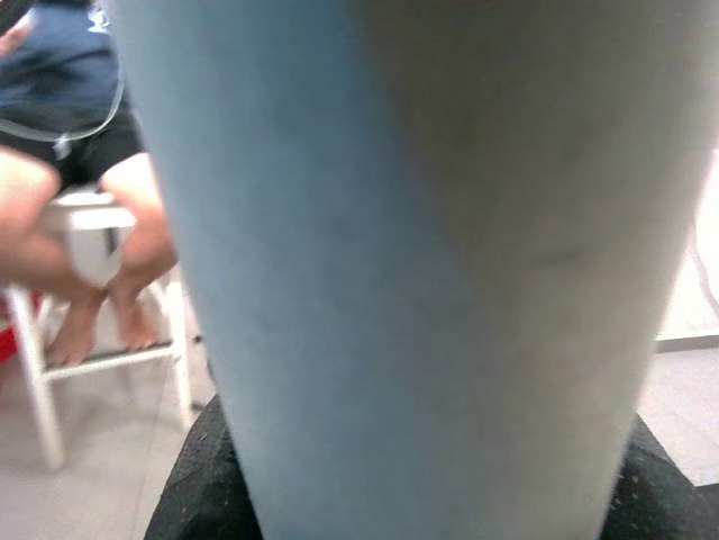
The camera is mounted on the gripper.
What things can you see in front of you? I can see a large grey tapering object, a seated person, a white stool, a pale cable, a bit of something red and a light floor.
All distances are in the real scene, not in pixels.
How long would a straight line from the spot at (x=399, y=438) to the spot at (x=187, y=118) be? They're about 5.0 centimetres apart.
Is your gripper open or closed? Open, with the fingers apart
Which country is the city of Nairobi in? Nairobi is in Kenya.
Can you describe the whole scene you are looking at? A smooth, grey, tapering object fills the middle of my view, with dark speckled gripper parts showing on either side at the bottom. Behind it on the left, a barefoot person in dark shorts and a dark blue top sits on a white stool. The floor is pale and the right side of the background is very bright.
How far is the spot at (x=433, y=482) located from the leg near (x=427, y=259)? Roughly 3.3 centimetres.
